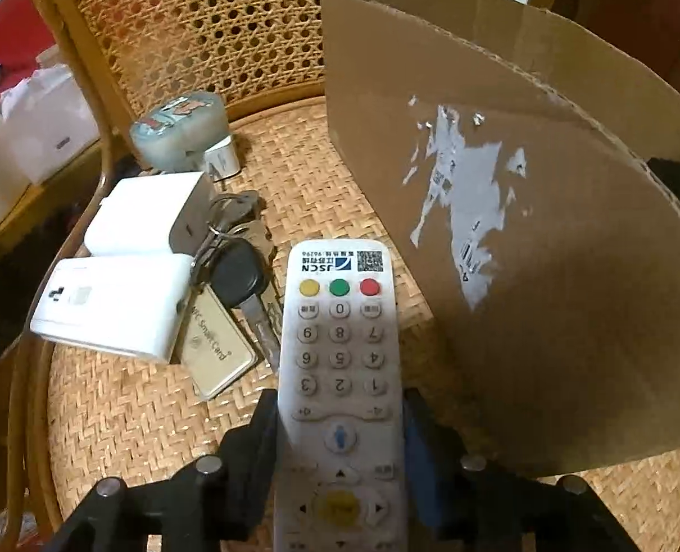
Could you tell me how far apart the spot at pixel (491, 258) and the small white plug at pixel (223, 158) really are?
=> The vector from the spot at pixel (491, 258) to the small white plug at pixel (223, 158) has a length of 16.8 cm.
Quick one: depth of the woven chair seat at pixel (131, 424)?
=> By my estimate, the woven chair seat at pixel (131, 424) is 12.3 cm from the camera.
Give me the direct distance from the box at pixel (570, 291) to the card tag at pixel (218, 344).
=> The segment joining the box at pixel (570, 291) and the card tag at pixel (218, 344) has a length of 13.0 cm.
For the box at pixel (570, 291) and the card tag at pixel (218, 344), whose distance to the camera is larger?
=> Between the box at pixel (570, 291) and the card tag at pixel (218, 344), the object deeper in the scene is the card tag.
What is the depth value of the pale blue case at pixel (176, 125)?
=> The depth of the pale blue case at pixel (176, 125) is 16.7 cm.
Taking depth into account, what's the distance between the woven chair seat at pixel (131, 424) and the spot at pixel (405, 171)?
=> The real-world distance between the woven chair seat at pixel (131, 424) and the spot at pixel (405, 171) is approximately 16.0 cm.
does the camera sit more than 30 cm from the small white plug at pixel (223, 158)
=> no
